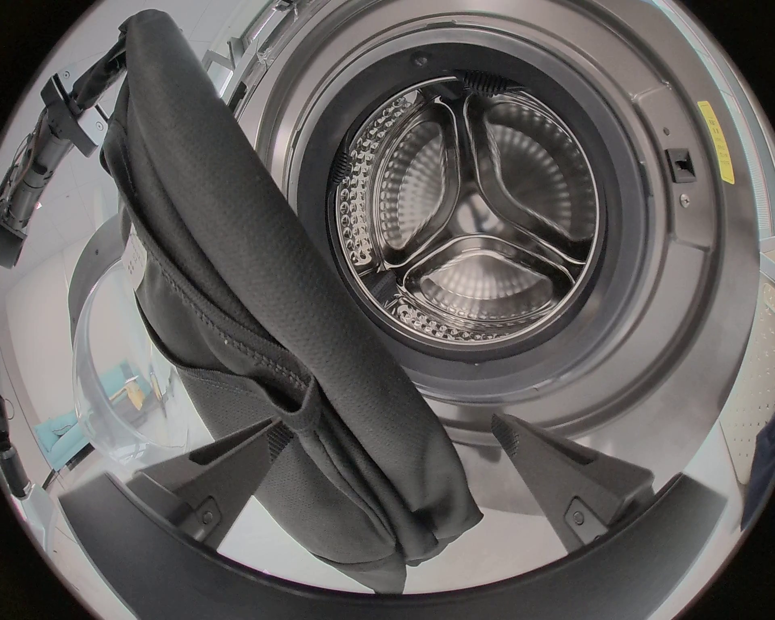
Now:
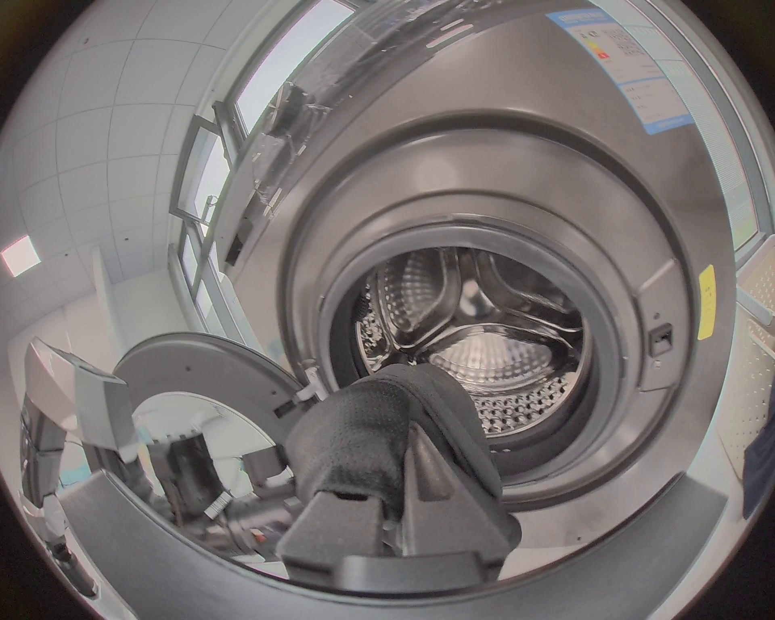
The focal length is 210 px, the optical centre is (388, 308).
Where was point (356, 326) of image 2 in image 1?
[335, 192]
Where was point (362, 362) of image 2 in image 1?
[338, 241]
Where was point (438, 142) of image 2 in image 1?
out of view
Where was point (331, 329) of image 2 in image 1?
[302, 169]
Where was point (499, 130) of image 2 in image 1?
out of view
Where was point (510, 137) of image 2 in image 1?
out of view
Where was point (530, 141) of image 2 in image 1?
out of view
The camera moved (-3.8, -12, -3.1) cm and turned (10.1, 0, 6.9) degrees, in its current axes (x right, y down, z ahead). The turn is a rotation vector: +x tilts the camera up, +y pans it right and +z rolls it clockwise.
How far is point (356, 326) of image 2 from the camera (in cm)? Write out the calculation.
Same point in image 1: (335, 192)
Lens distortion: too large to triangulate
Depth ≈ 29.7 cm
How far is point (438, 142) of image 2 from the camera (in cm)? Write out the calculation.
Same point in image 1: out of view, so can't triangulate
Depth ≈ 11.6 cm
